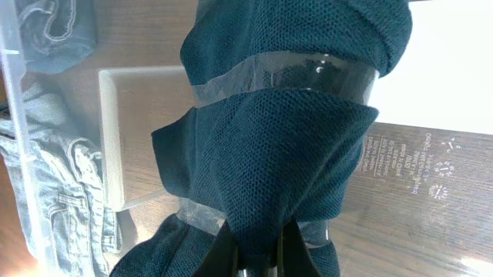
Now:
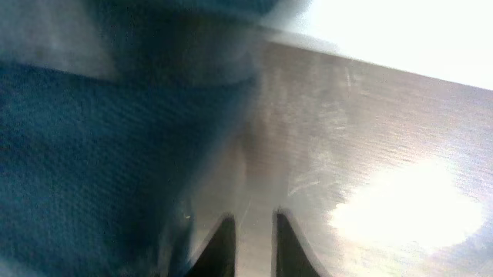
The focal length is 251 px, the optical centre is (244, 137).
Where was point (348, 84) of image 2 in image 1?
[448, 145]
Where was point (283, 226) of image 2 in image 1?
on the gripper
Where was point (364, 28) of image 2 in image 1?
[453, 114]
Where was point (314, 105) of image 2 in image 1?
[427, 158]
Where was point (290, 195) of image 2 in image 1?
[416, 221]
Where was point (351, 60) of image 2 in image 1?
[448, 131]
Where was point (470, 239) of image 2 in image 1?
out of view
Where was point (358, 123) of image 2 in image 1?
[461, 168]
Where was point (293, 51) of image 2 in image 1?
[409, 129]
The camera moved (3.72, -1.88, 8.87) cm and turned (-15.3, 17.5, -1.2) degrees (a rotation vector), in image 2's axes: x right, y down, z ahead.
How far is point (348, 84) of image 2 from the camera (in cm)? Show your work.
Match in image 1: (448, 145)
Lens distortion: small
Without the rotation = (448, 145) rotated by (15.3, -17.5, 1.2) degrees = (347, 84)
Parallax in x = 347 - 348 = -1 px, too small to triangulate
Depth by eye: about 9.0 cm
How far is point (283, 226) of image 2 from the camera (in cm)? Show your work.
Match in image 1: it moves with the camera, so can't triangulate
Depth by eye: about 8.0 cm
